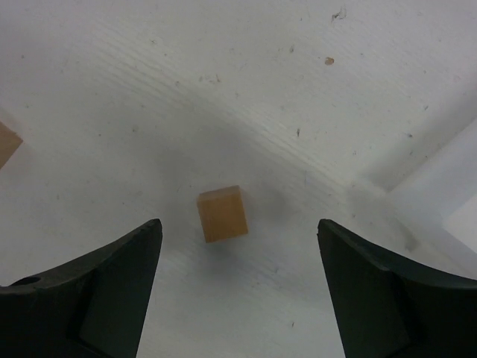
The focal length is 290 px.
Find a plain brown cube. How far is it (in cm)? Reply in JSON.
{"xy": [220, 206], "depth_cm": 15.8}
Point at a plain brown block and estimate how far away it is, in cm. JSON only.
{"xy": [10, 141], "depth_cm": 16.4}
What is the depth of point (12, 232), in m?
0.17
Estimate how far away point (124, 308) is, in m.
0.10
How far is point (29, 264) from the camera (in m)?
0.17
